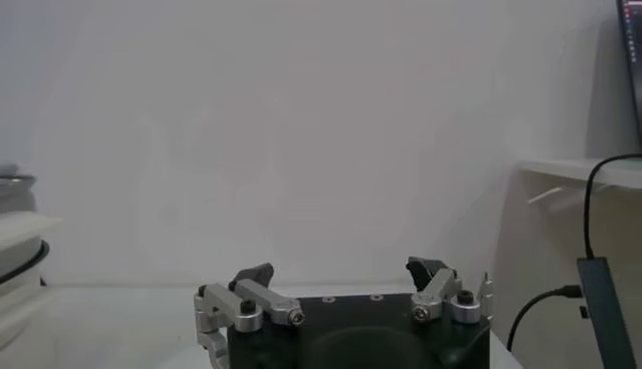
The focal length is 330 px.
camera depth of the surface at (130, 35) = 545 millimetres
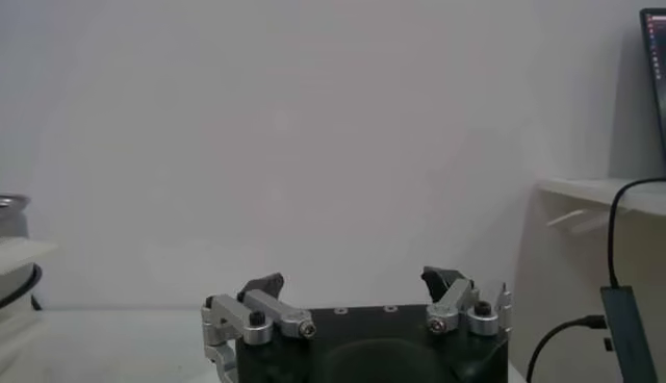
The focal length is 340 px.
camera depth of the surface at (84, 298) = 590 millimetres
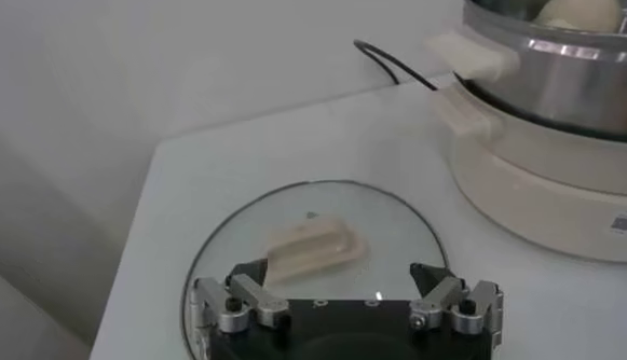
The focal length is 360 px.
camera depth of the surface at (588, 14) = 346 millimetres
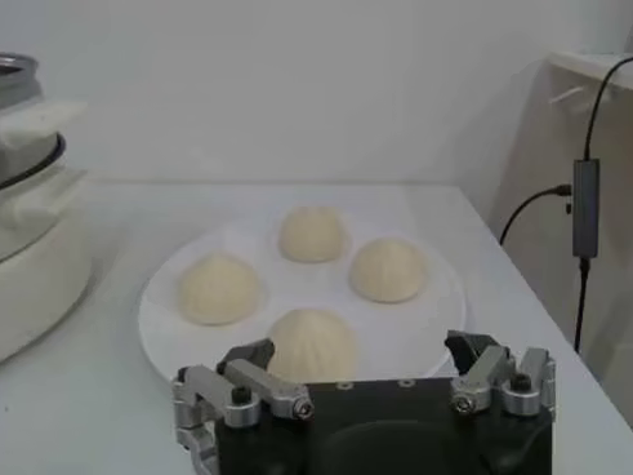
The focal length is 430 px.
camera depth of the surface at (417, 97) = 686 millimetres
